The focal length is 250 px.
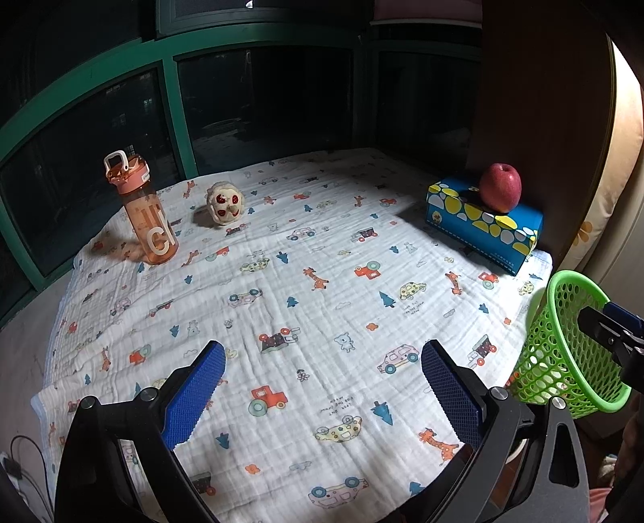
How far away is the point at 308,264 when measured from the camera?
0.399m

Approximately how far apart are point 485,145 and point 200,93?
69.3cm

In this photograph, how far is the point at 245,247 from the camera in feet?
1.409

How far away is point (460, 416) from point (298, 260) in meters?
0.358

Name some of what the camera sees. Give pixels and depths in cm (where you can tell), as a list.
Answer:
- orange transparent water bottle (143,213)
- white cartoon-print cloth (322,282): 37.1 cm

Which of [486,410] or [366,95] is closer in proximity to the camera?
[486,410]

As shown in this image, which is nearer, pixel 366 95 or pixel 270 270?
pixel 270 270

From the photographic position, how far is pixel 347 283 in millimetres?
366

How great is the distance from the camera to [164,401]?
0.205 feet

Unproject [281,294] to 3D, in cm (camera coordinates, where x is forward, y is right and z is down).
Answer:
(35.7, -5.8, 3.0)

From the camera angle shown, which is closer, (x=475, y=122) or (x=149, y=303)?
(x=149, y=303)

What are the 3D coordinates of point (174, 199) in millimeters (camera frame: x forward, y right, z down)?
(550, -389, -197)

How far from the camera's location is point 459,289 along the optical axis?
1.123ft

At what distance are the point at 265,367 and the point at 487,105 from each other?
0.633m

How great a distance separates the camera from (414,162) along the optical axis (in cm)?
73.2

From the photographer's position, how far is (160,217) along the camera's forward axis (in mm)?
377

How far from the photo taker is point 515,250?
32.4 centimetres

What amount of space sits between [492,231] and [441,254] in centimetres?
10.4
